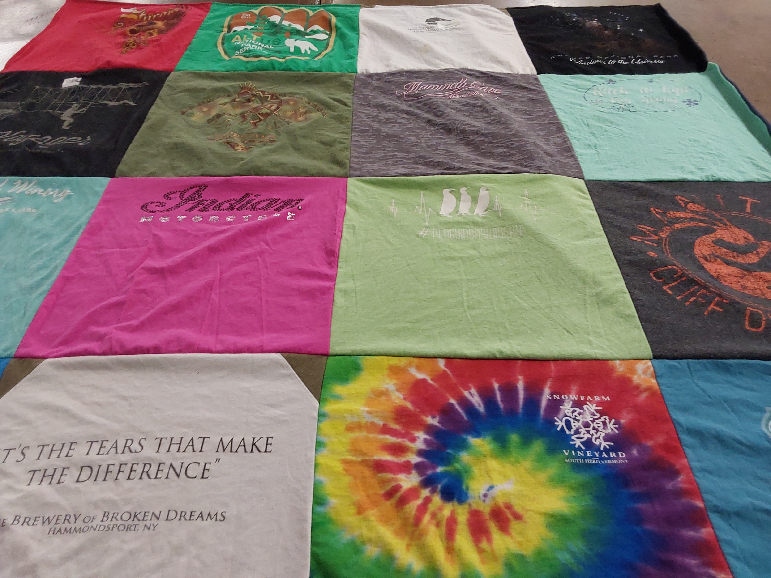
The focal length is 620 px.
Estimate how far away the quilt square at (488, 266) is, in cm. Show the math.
Endpoints: (328, 349), (651, 349)
Actual size ≈ 46.2 cm
Apparent size = 651 - 328 = 323 px
Depth = focal length * actual size / apparent size = 620 * 46.2 / 323 = 88.7 cm
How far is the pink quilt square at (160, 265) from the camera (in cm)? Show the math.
Endpoints: (20, 340), (330, 335)
Actual size ≈ 44.4 cm
Apparent size = sqrt((330 - 20)^2 + (340 - 335)^2) = 310 px
Depth = focal length * actual size / apparent size = 620 * 44.4 / 310 = 88.8 cm
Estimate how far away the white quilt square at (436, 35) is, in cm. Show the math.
Endpoints: (358, 43), (523, 44)
Actual size ≈ 38.8 cm
Apparent size = sqrt((523 - 358)^2 + (44 - 43)^2) = 165 px
Depth = focal length * actual size / apparent size = 620 * 38.8 / 165 = 145.8 cm
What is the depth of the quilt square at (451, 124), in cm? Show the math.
Endpoints: (351, 124), (562, 125)
Actual size ≈ 39.8 cm
Apparent size = sqrt((562 - 351)^2 + (125 - 124)^2) = 211 px
Depth = focal length * actual size / apparent size = 620 * 39.8 / 211 = 116.9 cm
